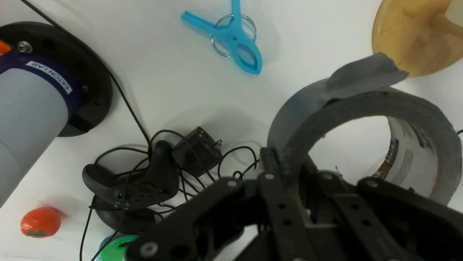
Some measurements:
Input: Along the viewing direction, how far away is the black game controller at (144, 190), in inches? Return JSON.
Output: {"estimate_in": 16.7}
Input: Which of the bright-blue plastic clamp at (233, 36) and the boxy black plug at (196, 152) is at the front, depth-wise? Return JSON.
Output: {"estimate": "bright-blue plastic clamp"}
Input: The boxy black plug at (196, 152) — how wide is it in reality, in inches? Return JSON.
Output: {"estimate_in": 2.7}
